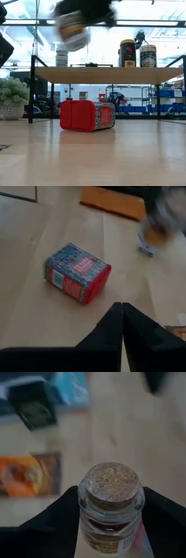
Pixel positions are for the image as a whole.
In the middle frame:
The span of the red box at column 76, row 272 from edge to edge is 9.3cm.
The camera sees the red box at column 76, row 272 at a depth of 24.7cm.
